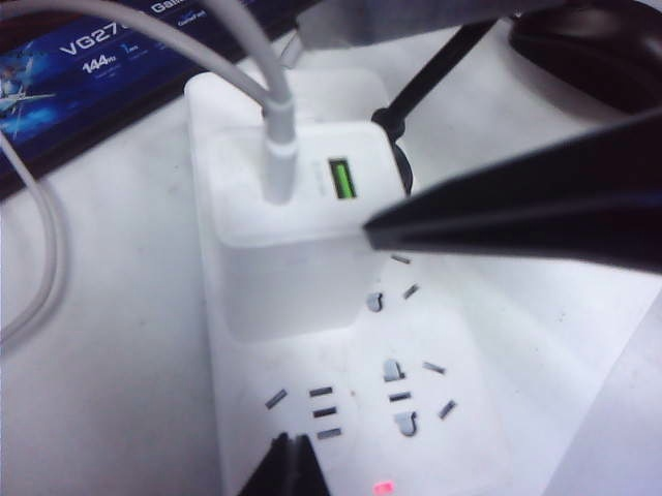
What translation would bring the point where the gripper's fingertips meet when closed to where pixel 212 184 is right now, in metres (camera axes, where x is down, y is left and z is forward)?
(-0.052, 0.018, 0.006)

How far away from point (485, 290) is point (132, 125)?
180 millimetres

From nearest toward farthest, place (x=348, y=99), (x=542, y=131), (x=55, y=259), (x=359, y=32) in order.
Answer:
(x=359, y=32) → (x=55, y=259) → (x=348, y=99) → (x=542, y=131)

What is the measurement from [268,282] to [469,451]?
0.293ft

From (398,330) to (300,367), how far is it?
0.037m

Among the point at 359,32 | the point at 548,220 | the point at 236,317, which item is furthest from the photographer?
the point at 236,317

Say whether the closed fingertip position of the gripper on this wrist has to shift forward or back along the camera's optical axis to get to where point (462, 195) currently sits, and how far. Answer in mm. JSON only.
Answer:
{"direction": "back", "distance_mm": 21}

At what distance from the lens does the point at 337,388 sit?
0.154 meters

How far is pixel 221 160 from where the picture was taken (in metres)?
0.104

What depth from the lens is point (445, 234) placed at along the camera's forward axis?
0.255ft

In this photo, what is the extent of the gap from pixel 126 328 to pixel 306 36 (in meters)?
0.132

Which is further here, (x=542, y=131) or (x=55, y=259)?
(x=542, y=131)

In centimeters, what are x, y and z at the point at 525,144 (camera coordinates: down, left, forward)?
(-5.7, -10.0, 25.4)

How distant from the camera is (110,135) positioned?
0.217 m

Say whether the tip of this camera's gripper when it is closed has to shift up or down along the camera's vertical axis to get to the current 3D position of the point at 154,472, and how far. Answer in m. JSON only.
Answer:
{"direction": "down", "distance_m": 0.037}

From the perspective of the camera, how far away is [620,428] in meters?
0.190

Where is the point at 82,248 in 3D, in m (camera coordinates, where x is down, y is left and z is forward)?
(0.000, 0.104, 0.191)

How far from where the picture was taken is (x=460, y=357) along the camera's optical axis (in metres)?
0.165

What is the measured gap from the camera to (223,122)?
0.198 meters

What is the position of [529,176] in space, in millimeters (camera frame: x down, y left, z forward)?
(-11, -28, 69)

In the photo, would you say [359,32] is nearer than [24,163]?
Yes

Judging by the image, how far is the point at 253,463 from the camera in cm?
14.0

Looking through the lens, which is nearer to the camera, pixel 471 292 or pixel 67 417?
pixel 67 417

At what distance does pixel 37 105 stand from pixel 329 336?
16.6cm

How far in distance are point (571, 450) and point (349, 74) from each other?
0.612 feet

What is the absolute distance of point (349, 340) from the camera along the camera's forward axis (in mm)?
162

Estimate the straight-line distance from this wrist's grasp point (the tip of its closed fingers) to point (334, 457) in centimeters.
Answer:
5.6
